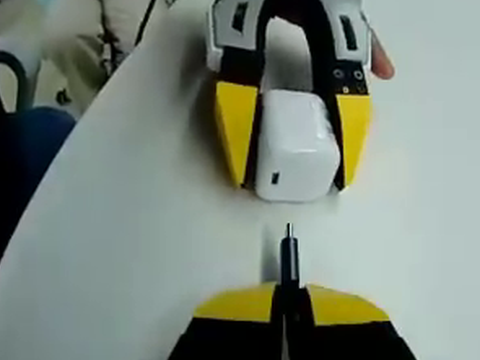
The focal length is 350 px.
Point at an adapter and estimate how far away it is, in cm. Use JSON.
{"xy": [296, 149], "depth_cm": 15.3}
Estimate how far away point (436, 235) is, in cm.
16.4
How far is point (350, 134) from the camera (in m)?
0.175
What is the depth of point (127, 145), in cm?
18.1
